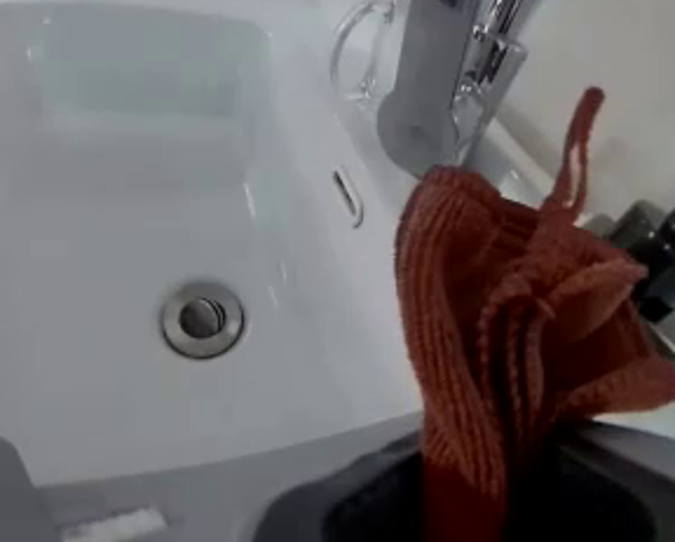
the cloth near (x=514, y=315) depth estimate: 7.5 centimeters
